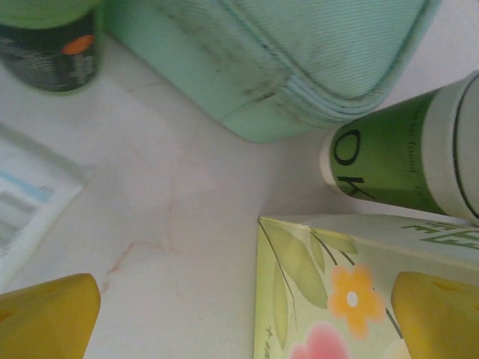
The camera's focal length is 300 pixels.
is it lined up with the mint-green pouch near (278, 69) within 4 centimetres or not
Nope.

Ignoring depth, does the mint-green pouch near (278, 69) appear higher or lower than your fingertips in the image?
Higher.

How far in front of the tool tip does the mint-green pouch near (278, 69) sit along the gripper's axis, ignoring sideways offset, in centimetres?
6.6 centimetres.

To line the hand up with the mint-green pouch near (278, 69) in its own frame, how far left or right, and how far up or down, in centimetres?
Right 1.5 centimetres / up 6.0 centimetres.

